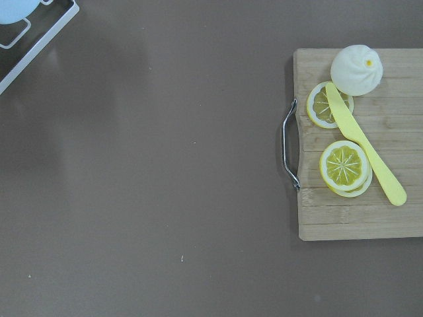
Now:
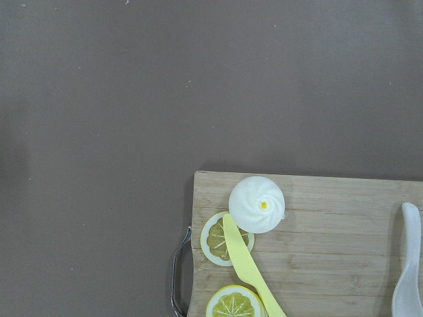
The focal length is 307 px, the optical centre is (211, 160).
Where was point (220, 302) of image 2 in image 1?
[331, 154]
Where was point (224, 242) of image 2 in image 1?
[328, 107]
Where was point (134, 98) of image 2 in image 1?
out of view
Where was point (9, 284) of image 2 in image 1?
[143, 159]
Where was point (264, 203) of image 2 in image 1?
[368, 61]
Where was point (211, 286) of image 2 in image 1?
[319, 146]
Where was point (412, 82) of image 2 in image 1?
out of view
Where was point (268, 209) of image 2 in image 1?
[372, 66]
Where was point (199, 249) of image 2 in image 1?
[305, 116]
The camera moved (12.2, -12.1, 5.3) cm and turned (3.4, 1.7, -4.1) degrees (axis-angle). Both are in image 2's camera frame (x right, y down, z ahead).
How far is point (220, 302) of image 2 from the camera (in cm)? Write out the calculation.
In image 1: (331, 154)
Lens distortion: small
Corrected for the turn = (331, 154) rotated by (-3.4, -1.7, 4.1) degrees = (320, 180)
Parallax in y = 180 - 302 = -122 px
Pixels from centre = 180 - 160 = 20 px
Depth = (focal length * move down - pixels from centre * move ahead) / parallax = (307 * (-12.1) - 20 * 5.3) / (-122) = (-3714.7 - 106) / (-122) = -3820.7 / (-122) = 31.3 cm
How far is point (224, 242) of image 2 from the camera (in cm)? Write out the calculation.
In image 1: (328, 107)
Lens distortion: small
Corrected for the turn = (328, 107) rotated by (-3.4, -1.7, 4.1) degrees = (320, 134)
Parallax in y = 134 - 242 = -108 px
Pixels from centre = 134 - 160 = -26 px
Depth = (focal length * move down - pixels from centre * move ahead) / parallax = (307 * (-12.1) - (-26) * 5.3) / (-108) = (-3714.7 - (-137.8)) / (-108) = -3576.9 / (-108) = 33.1 cm
